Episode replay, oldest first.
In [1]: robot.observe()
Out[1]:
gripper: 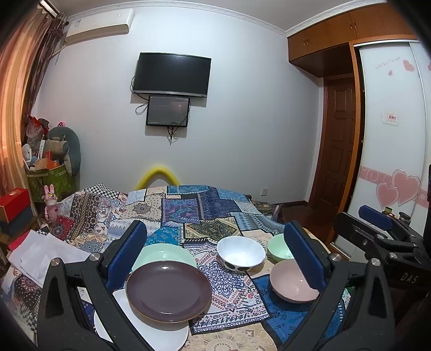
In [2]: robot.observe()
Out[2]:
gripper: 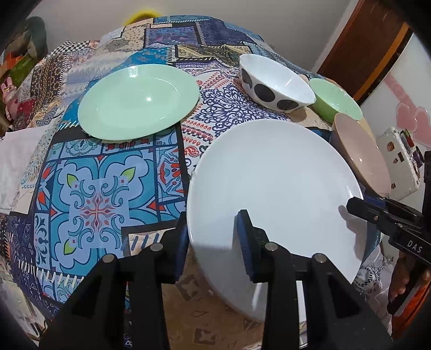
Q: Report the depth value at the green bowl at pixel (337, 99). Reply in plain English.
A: Somewhere near 29.3 cm.
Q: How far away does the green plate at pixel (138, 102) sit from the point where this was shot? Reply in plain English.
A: Maybe 20.4 cm.
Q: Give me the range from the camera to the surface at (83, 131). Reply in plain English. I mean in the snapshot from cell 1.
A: About 124.7 cm.
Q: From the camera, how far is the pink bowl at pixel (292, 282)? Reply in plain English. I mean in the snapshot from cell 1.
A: Roughly 34.0 cm from the viewpoint.
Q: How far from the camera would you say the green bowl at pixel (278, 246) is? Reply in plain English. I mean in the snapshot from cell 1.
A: 50.1 cm or so.
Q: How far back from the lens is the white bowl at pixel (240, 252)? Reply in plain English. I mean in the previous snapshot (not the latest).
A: The camera is 48.4 cm from the white bowl at pixel (240, 252).
